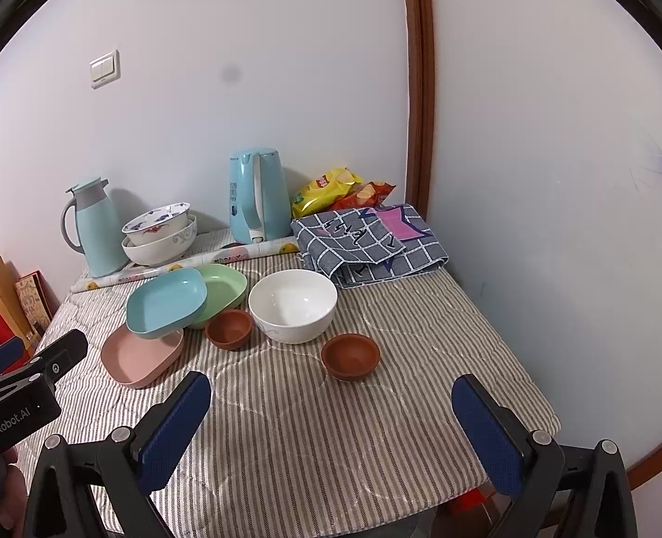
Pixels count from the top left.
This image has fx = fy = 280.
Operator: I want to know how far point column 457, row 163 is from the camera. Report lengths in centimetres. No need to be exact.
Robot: About 60 centimetres from the camera.
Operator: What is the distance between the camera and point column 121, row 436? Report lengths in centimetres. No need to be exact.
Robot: That's 6 centimetres.
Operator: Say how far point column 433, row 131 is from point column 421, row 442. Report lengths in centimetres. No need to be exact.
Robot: Approximately 72 centimetres.
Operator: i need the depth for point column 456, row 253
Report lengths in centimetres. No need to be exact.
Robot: Somewhere near 68 centimetres.
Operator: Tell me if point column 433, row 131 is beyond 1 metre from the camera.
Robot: no
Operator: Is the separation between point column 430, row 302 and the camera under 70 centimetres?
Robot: yes
